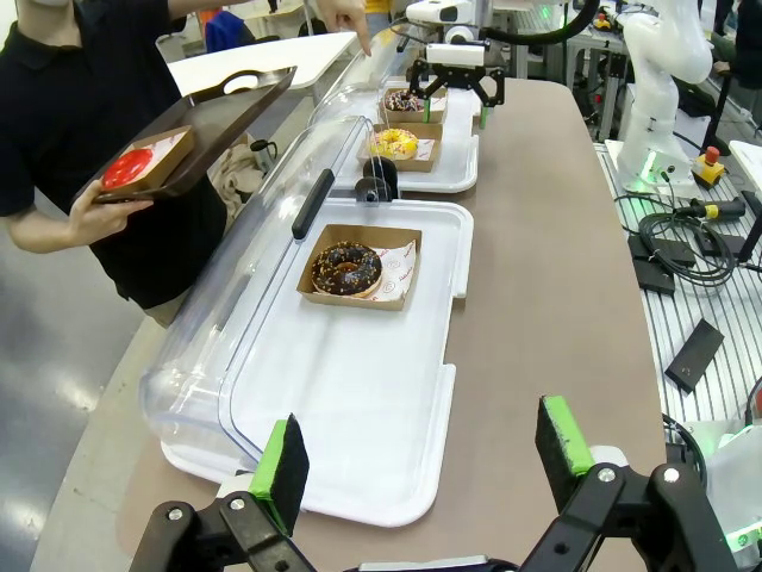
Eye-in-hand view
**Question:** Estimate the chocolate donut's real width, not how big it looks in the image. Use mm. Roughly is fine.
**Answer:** 91 millimetres

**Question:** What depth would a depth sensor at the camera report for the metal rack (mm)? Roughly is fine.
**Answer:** 763 millimetres

